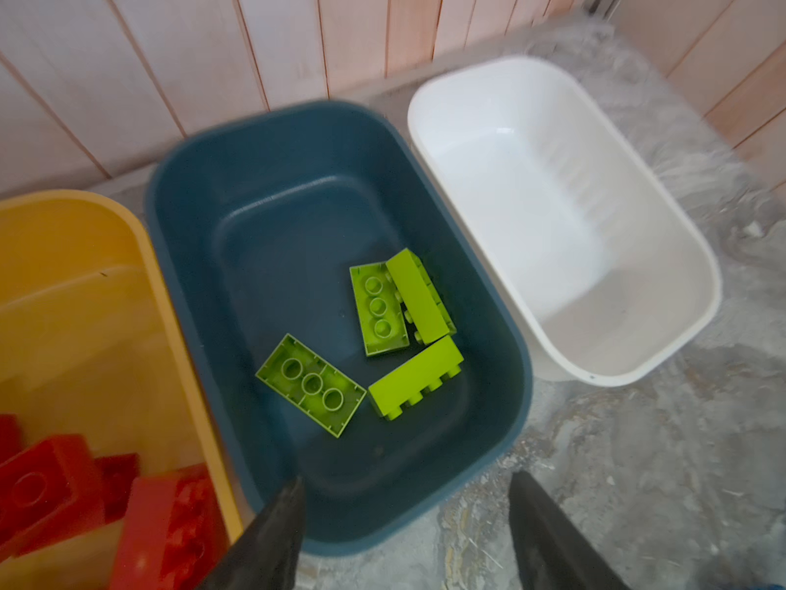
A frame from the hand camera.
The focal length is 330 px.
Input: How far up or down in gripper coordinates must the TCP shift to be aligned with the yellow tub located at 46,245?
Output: You'd move 1.1in up.
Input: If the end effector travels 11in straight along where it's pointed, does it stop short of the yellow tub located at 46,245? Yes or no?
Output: No
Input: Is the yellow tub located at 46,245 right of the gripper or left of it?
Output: I'm going with left.
